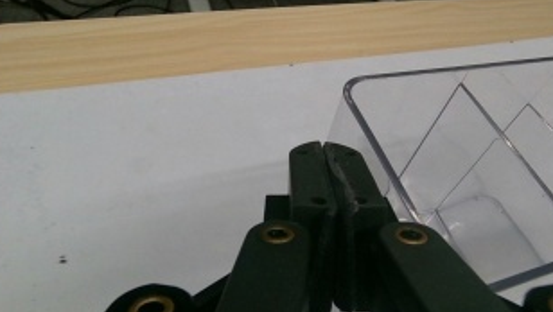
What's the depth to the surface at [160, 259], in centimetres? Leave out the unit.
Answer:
18
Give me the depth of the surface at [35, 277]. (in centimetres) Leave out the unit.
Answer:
16
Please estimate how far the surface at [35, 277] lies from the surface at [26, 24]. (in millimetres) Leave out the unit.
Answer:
209
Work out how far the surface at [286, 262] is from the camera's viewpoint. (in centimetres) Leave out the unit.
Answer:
7
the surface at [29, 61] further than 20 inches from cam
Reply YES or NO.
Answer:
NO
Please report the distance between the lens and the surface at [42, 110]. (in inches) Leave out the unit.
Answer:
9
